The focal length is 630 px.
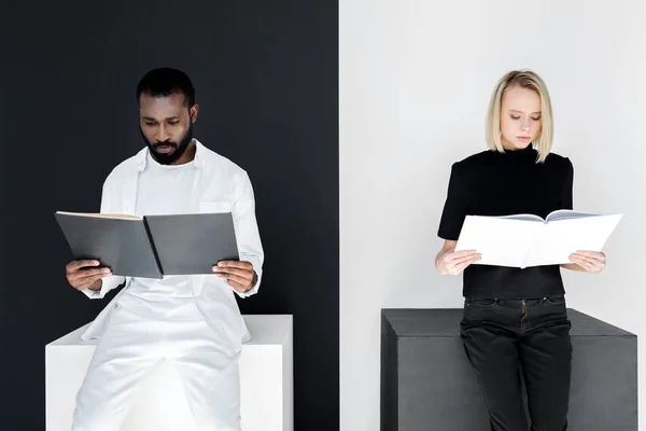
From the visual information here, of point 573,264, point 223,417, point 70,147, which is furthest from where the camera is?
point 70,147

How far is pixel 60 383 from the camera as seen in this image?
7.32 feet

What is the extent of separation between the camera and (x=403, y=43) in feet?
9.78

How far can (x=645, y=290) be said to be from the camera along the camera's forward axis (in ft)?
9.98

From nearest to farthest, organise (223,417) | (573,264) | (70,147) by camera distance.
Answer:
(223,417), (573,264), (70,147)

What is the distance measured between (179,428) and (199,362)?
0.29 m

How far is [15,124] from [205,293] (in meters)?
1.46

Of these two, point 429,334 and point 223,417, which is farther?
point 429,334

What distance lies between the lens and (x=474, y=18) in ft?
9.80

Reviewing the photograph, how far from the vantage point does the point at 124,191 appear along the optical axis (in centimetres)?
221

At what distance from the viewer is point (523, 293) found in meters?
2.20

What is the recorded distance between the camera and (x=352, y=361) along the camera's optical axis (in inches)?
119

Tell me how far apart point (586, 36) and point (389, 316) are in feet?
5.32

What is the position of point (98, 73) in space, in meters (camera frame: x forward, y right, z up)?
(2.96, -1.05, 0.66)

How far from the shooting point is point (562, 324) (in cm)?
221

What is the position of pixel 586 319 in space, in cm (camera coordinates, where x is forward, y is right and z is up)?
(269, 111, -44)

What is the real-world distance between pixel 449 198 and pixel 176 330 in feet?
3.58

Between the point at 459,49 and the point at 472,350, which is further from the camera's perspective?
the point at 459,49

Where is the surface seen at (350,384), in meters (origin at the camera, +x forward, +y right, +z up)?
(3.02, 0.13, -0.80)

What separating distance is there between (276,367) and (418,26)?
5.66 ft

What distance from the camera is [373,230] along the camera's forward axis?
9.87 feet

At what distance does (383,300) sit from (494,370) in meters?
0.97

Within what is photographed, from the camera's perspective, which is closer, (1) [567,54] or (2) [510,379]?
(2) [510,379]
